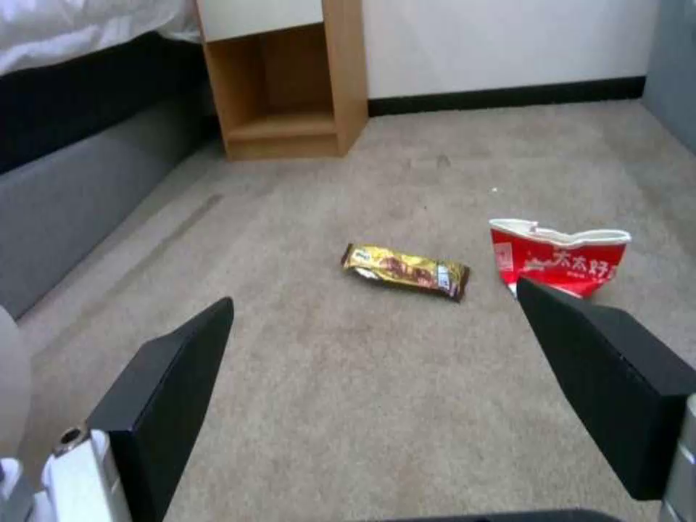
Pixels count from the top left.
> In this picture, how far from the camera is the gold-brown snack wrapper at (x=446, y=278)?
54.8 centimeters
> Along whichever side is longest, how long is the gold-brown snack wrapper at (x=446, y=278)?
20.2 centimeters
